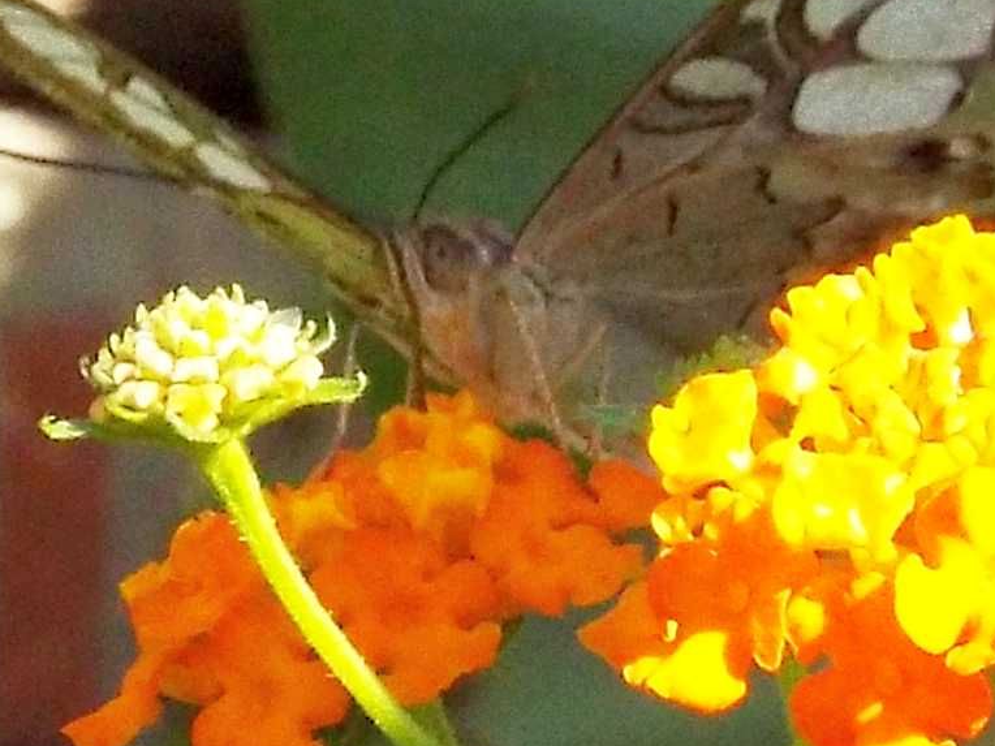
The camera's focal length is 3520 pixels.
Taking depth into account, the orange flower cluster located at (959, 499) and the small flower floret located at (206, 367) are 3.3 cm apart.
Judging from the image, the small flower floret located at (206, 367) is about 1.3 cm long.
The estimated depth of the orange flower cluster located at (959, 499) from the camera is 15.1 cm.
